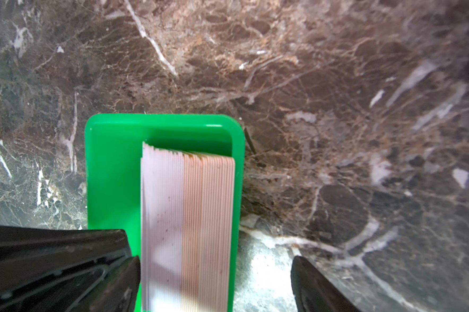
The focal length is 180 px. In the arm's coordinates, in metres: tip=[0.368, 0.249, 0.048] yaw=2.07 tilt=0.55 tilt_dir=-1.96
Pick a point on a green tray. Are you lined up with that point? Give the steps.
Green tray: at (116, 133)
Where the gripper would land: (212, 267)
Error right in the image ≈ -0.063 m
Error up in the image ≈ 0.068 m
Image right, in the arm's axes = (cos(yaw), sin(yaw)) = (cos(2.07), sin(2.07)) = (-0.479, 0.878)
Image up, in the arm's axes = (-sin(yaw), cos(yaw)) = (-0.878, -0.479)
Move = error right * image right + error up * image up = -0.063 * (-0.479, 0.878) + 0.068 * (-0.878, -0.479) = (-0.030, -0.088) m
New position = tip + move = (0.368, 0.249) + (-0.030, -0.088) = (0.338, 0.161) m
Distance to move = sqrt((-0.030)^2 + (-0.088)^2) = 0.093 m
Lined up (within 0.02 m)? 0.093 >= 0.02, so no
